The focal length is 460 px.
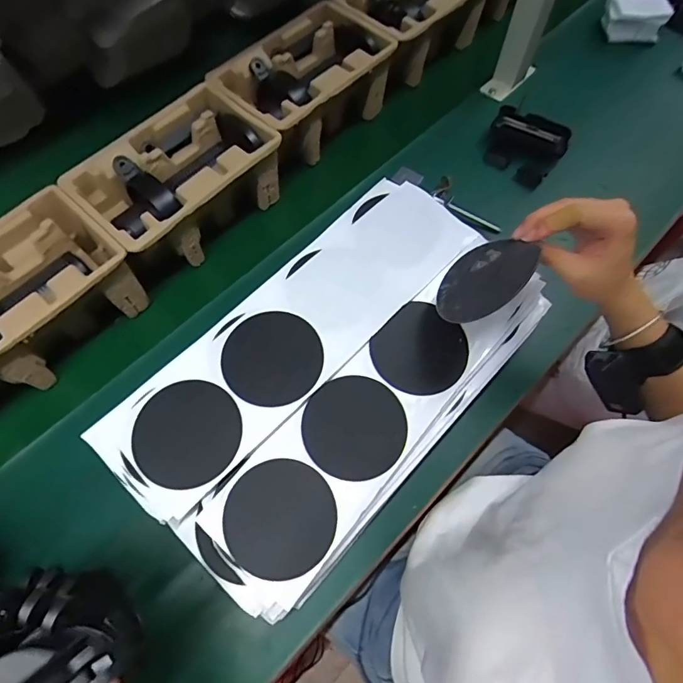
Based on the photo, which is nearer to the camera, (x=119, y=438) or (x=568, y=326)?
(x=119, y=438)

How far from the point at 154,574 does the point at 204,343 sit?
0.229m

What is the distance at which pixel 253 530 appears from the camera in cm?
38.5

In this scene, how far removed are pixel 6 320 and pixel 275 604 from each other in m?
0.369

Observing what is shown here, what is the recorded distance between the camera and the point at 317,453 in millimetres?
408

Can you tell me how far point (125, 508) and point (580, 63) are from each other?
911mm

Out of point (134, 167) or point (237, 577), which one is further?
point (134, 167)

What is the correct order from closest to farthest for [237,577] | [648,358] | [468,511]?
[237,577]
[648,358]
[468,511]

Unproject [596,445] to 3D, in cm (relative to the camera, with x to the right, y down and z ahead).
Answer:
(18.7, 7.6, 33.4)

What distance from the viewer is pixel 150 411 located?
0.410 meters

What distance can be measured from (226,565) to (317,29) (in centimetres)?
65.2

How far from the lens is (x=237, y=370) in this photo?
425 millimetres

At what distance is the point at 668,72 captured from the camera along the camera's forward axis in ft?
2.526

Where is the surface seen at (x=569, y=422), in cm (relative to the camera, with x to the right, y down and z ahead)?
(44.5, 15.9, 88.9)

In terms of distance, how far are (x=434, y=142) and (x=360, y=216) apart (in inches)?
11.73

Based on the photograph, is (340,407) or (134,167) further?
(134,167)

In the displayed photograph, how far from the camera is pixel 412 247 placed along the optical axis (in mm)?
482

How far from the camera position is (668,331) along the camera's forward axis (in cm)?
41.3

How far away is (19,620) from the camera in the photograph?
0.275 m

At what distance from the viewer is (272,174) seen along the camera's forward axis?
0.585m

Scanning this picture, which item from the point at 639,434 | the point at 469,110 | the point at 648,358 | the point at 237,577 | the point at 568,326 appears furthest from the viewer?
the point at 469,110

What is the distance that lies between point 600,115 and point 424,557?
2.618ft

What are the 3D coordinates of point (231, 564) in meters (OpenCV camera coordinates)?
(-0.090, 0.184, 0.375)
